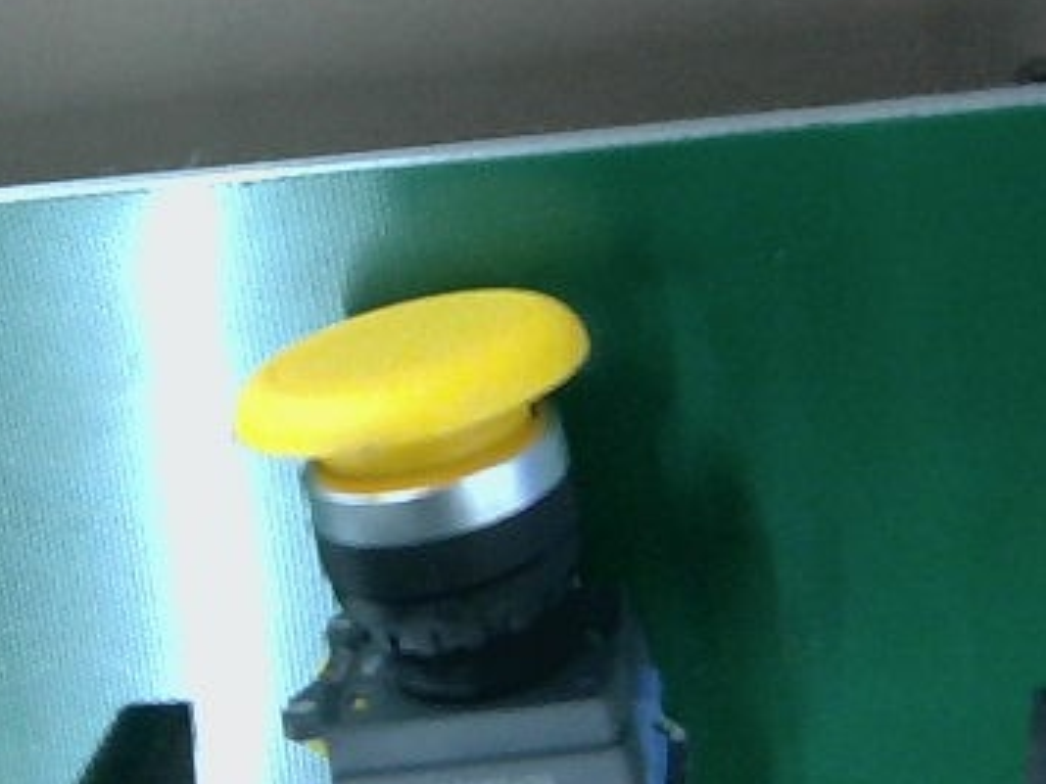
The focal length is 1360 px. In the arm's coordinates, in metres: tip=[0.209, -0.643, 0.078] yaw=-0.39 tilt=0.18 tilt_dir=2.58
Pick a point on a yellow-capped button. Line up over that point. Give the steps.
Yellow-capped button: pixel (409, 394)
Spot straight below the gripper: (606, 736)
Error right in the image ≈ -0.018 m
Error up in the image ≈ 0.044 m
Image right, in the arm's axes = (cos(yaw), sin(yaw)) = (cos(-0.39), sin(-0.39)) = (0.925, -0.380)
Image up, in the arm's axes = (-sin(yaw), cos(yaw)) = (0.380, 0.925)
Move = error right × image right + error up × image up = -0.018 × (0.925, -0.380) + 0.044 × (0.380, 0.925) = (0.000, 0.048) m
Goal = tip + move = (0.209, -0.643) + (0.000, 0.048) = (0.209, -0.595) m
Distance to move = √(0.000² + 0.048²) = 0.048 m
Lined up before moving (within 0.02 m)? 0.048 ≥ 0.02, so no
